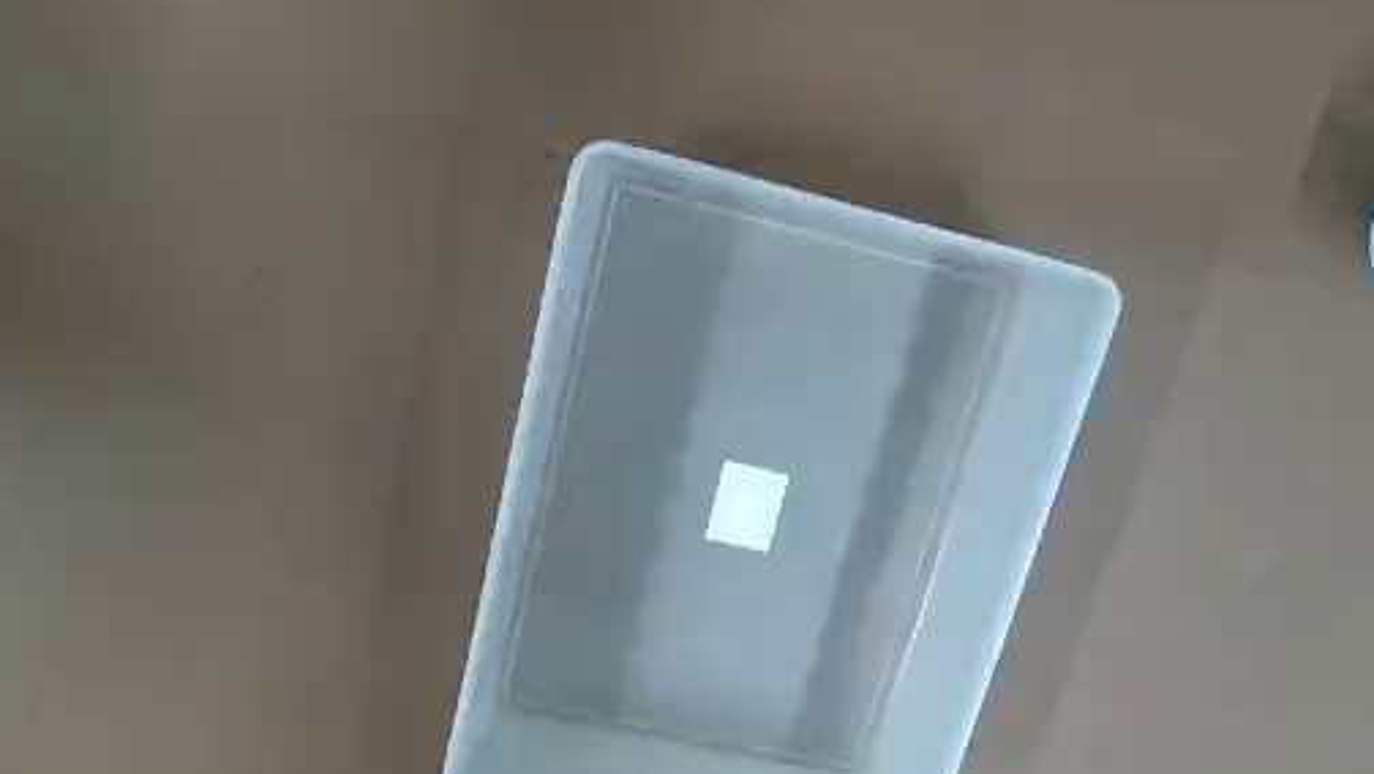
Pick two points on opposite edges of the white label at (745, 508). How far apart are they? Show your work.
Actual size ≈ 4.5 cm
Opposite edges: (736, 547), (756, 468)
Apparent size = sqrt((756 - 736)^2 + (547 - 468)^2) = 81 px
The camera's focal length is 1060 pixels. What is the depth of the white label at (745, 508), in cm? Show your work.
Distance from the camera = focal length * actual size / apparent size = 1060 * 4.5 / 81 = 58.9 cm
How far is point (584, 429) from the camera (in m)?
0.558
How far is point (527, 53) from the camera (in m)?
0.507
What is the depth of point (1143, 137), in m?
0.535
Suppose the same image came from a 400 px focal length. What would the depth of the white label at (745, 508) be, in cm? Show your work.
Distance from the camera = focal length * actual size / apparent size = 400 * 4.5 / 81 = 22.2 cm
